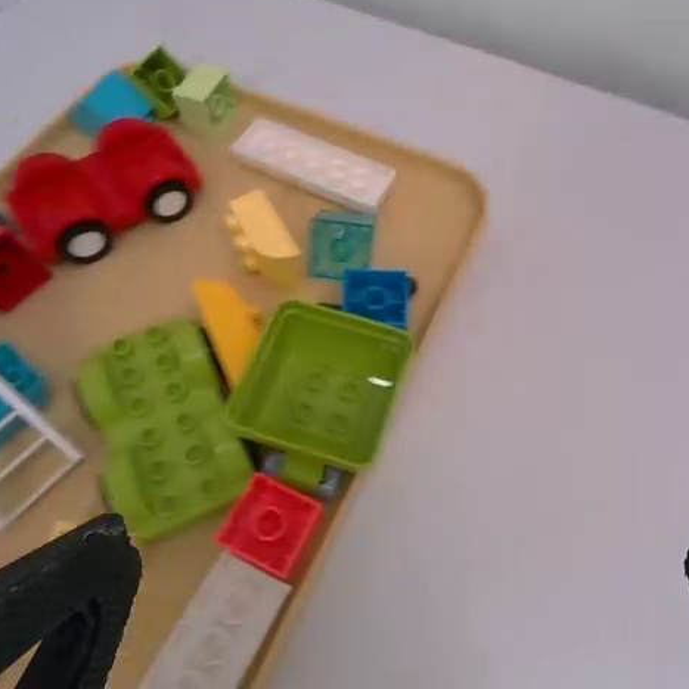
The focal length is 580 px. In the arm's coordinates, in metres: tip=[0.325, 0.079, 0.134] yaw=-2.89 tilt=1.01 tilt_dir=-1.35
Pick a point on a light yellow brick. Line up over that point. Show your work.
Light yellow brick: pixel (264, 239)
Spot straight below the gripper: (387, 636)
Error right in the image ≈ -0.066 m
Error up in the image ≈ 0.176 m
Image right, in the arm's axes = (cos(yaw), sin(yaw)) = (cos(-2.89), sin(-2.89)) = (-0.969, -0.249)
Image up, in the arm's axes = (-sin(yaw), cos(yaw)) = (0.249, -0.969)
Move = error right * image right + error up * image up = -0.066 * (-0.969, -0.249) + 0.176 * (0.249, -0.969) = (0.108, -0.154) m
Goal = tip + move = (0.325, 0.079) + (0.108, -0.154) = (0.433, -0.075) m
Length of the move = sqrt(0.108^2 + (-0.154)^2) = 0.188 m
Lined up before moving (within 0.02 m)? 0.188 >= 0.02, so no
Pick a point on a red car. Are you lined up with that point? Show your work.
Red car: pixel (104, 189)
Spot straight below the gripper: (387, 636)
Error right in the image ≈ -0.161 m
Error up in the image ≈ 0.216 m
Image right, in the arm's axes = (cos(yaw), sin(yaw)) = (cos(-2.89), sin(-2.89)) = (-0.969, -0.249)
Image up, in the arm's axes = (-sin(yaw), cos(yaw)) = (0.249, -0.969)
Move = error right * image right + error up * image up = -0.161 * (-0.969, -0.249) + 0.216 * (0.249, -0.969) = (0.210, -0.169) m
Goal = tip + move = (0.325, 0.079) + (0.210, -0.169) = (0.535, -0.090) m
Length of the move = sqrt(0.210^2 + (-0.169)^2) = 0.270 m
Lined up (within 0.02 m)? 0.270 >= 0.02, so no
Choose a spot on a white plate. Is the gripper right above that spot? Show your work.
White plate: pixel (314, 164)
Spot straight below the gripper: (387, 636)
Error right in the image ≈ -0.049 m
Error up in the image ≈ 0.251 m
Image right, in the arm's axes = (cos(yaw), sin(yaw)) = (cos(-2.89), sin(-2.89)) = (-0.969, -0.249)
Image up, in the arm's axes = (-sin(yaw), cos(yaw)) = (0.249, -0.969)
Move = error right * image right + error up * image up = -0.049 * (-0.969, -0.249) + 0.251 * (0.249, -0.969) = (0.110, -0.231) m
Goal = tip + move = (0.325, 0.079) + (0.110, -0.231) = (0.435, -0.152) m
Length of the move = sqrt(0.110^2 + (-0.231)^2) = 0.256 m
Lined up (within 0.02 m)? 0.256 >= 0.02, so no
